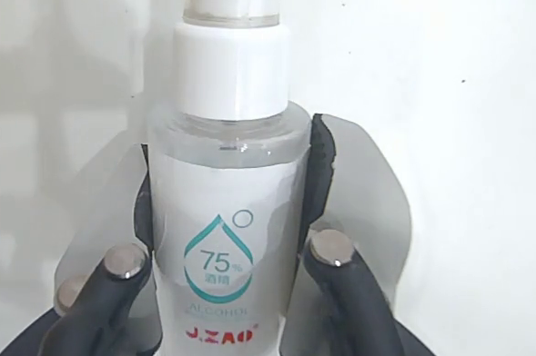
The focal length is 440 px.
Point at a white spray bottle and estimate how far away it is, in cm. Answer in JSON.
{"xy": [226, 150], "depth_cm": 9.4}
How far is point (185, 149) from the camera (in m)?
0.096
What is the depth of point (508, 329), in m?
0.162
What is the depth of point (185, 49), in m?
0.094
